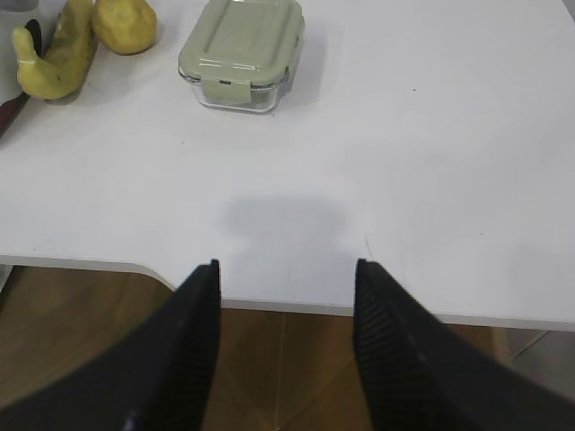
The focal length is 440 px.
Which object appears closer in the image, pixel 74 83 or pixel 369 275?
pixel 369 275

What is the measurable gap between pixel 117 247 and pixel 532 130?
39.7cm

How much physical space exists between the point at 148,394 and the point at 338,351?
114.1 centimetres

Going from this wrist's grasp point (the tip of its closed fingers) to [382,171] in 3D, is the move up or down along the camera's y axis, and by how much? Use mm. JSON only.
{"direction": "up", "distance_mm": 51}

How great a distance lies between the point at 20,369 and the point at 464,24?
46.02 inches

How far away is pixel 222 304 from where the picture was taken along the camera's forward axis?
337 millimetres

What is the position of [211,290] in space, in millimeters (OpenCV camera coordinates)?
(-19, 22, 105)

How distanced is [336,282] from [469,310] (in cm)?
9.9

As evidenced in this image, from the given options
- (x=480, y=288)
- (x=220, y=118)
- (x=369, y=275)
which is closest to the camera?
(x=369, y=275)

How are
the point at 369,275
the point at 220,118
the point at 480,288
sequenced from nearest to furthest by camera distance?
the point at 369,275 < the point at 480,288 < the point at 220,118

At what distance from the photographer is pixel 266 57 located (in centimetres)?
40.2

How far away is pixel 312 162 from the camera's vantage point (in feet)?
1.345

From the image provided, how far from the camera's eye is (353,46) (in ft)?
1.680

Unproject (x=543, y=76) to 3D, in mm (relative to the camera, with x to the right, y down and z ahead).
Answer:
(273, -132, 479)

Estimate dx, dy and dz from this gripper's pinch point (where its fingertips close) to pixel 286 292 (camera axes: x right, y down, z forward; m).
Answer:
(-0.001, 0.045, 0.214)

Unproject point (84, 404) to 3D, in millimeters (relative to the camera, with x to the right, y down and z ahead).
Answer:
(-28, 28, 61)

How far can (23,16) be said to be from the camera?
42.4 centimetres

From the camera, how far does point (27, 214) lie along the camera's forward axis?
0.374 meters

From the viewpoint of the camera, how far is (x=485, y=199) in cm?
38.5

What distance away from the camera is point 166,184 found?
39.4 cm

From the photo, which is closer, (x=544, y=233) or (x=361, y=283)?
(x=361, y=283)

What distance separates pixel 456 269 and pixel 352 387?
846 millimetres

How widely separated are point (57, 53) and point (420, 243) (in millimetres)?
399

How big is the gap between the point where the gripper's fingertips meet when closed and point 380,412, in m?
0.038

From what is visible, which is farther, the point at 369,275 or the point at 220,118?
the point at 220,118

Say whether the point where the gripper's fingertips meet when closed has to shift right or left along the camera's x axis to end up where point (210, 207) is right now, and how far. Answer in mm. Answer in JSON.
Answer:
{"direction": "left", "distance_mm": 67}

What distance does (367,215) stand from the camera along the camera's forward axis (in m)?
0.375
